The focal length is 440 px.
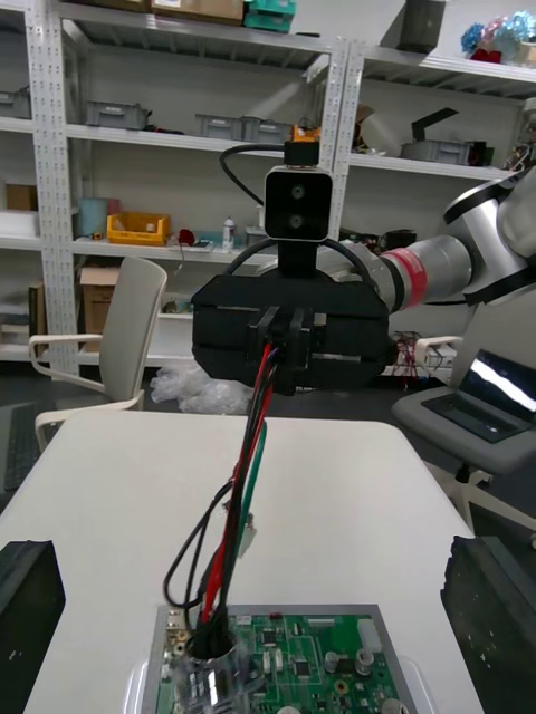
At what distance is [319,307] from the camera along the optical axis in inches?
9.49

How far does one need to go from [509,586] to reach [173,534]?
0.615 metres

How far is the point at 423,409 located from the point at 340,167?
4.736 feet

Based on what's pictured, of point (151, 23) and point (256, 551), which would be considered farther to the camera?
point (151, 23)

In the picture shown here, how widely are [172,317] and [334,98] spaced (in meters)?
1.462

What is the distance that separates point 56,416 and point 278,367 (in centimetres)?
93.2

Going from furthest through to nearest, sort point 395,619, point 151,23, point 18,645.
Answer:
point 151,23 > point 395,619 > point 18,645

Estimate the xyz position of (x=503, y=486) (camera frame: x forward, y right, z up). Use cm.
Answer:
(191.7, 105.3, -58.2)

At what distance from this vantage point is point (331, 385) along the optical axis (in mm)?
248

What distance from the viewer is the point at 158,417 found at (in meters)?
0.941

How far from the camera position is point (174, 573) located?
57.4cm

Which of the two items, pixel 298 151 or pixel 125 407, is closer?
pixel 298 151

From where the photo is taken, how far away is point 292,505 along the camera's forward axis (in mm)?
717

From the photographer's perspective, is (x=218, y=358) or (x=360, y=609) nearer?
(x=218, y=358)

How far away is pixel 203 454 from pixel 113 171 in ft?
7.789

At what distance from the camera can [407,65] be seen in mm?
2290

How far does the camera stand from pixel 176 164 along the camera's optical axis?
266.1 cm

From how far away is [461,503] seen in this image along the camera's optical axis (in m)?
1.603

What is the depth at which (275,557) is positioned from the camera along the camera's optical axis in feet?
2.005

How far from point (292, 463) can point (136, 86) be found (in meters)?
2.560

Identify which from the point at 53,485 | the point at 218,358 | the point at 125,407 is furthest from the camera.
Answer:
the point at 125,407

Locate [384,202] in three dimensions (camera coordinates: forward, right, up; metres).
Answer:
(2.879, 0.793, 1.011)

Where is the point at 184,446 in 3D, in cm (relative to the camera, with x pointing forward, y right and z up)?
(84.9, -15.4, -17.7)
